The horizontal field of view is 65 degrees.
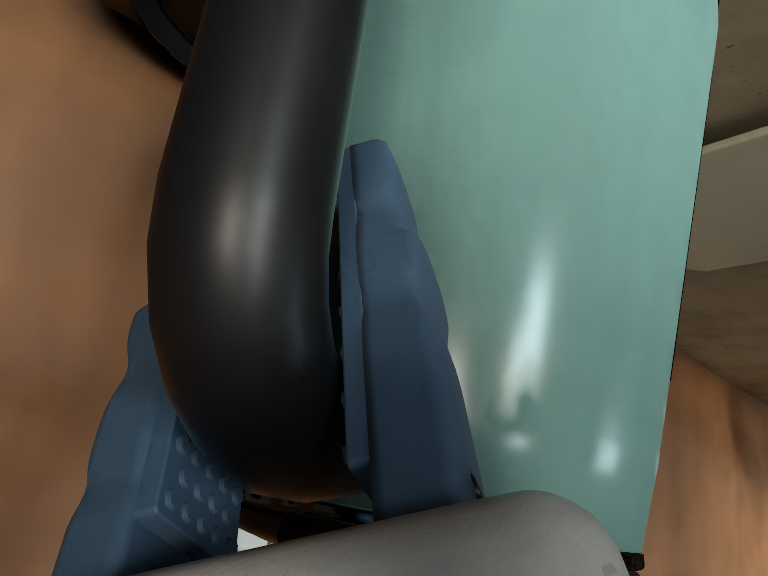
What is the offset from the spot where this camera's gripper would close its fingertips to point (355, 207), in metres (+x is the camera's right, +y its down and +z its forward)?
(0.002, 0.007, -0.024)

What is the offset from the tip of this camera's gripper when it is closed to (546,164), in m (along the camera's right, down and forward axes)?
(0.045, -0.007, 0.004)

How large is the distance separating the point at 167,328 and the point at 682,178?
14.3 cm

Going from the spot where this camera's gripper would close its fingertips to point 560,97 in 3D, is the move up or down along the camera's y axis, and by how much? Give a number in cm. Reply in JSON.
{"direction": "up", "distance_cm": 2.3}

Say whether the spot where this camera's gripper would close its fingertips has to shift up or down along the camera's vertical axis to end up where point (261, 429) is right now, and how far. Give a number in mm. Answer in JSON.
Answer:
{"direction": "down", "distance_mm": 40}

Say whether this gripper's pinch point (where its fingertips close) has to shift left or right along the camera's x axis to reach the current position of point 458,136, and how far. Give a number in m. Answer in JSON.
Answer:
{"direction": "right", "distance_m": 0.025}

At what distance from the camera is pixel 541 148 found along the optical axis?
139mm

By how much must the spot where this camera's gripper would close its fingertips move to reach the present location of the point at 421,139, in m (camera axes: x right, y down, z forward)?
(0.017, -0.013, 0.007)

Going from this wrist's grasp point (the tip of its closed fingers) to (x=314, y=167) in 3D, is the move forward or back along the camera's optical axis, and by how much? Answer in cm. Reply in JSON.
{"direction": "back", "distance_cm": 5.8}

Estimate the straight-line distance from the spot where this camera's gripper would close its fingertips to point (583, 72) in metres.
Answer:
0.064

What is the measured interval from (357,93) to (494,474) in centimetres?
9.7

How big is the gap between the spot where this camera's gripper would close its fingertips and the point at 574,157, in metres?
0.053

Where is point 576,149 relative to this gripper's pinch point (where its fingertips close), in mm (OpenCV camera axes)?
(53, -11, 6)

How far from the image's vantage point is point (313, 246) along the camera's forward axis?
7.6 centimetres

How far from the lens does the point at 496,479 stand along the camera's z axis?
12.4 centimetres

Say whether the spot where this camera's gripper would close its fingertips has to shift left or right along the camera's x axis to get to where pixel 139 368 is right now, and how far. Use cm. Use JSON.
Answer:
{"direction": "left", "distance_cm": 3.2}

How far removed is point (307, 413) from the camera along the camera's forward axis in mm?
79

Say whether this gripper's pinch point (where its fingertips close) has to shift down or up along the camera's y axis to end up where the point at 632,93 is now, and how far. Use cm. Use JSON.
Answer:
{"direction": "up", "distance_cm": 2.7}

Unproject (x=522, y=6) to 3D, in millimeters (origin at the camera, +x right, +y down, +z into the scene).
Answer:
(34, -69, 146)

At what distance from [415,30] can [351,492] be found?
110mm
